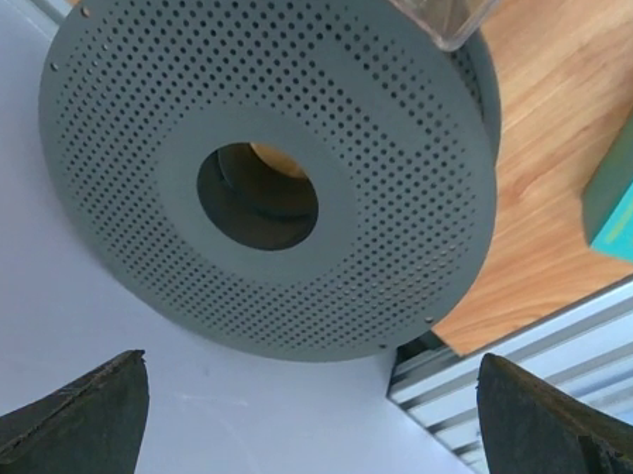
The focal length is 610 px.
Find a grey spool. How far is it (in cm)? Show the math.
Location: (226, 50)
Edges: (53, 45), (484, 258)
Size in pixels = √((484 - 53)² + (258 - 45)²) = 481 px
Real size ≈ 19.1 cm
Depth = focal length × real size / size in pixels = 610 × 19.1 / 481 = 24.2 cm
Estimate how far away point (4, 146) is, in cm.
30.0
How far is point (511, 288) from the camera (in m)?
0.345
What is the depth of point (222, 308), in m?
0.315
